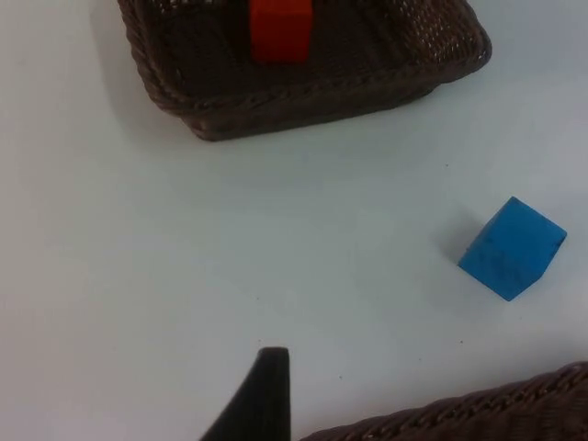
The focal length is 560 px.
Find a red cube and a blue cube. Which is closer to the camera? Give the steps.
Red cube: at (280, 30), depth ~ 47.8 cm
Blue cube: at (511, 248), depth ~ 41.2 cm
Comparison: 41.2 < 47.8
Closer to the camera: blue cube
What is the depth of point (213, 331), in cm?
40.1
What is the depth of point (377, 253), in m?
0.450
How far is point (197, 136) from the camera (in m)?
0.472
